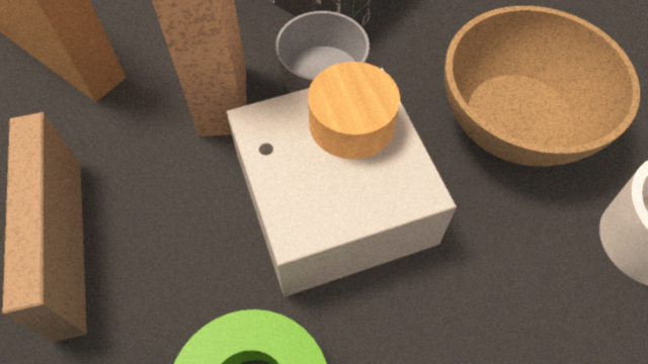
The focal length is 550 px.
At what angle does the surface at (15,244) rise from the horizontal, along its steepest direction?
0°
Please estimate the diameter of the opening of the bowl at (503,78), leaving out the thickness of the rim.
89 millimeters
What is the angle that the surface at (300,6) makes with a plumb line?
0°
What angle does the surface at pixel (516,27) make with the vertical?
16°
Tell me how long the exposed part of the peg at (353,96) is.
20 millimeters
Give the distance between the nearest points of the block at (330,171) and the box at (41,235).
83 millimeters
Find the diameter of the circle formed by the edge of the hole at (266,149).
7 millimeters
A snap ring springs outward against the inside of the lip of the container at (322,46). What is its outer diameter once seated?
48 millimeters
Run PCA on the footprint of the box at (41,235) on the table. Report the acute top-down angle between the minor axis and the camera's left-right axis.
14°
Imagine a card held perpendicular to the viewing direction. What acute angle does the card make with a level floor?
30°
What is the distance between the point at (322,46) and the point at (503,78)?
108 millimeters
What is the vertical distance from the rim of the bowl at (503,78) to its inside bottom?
35 millimeters
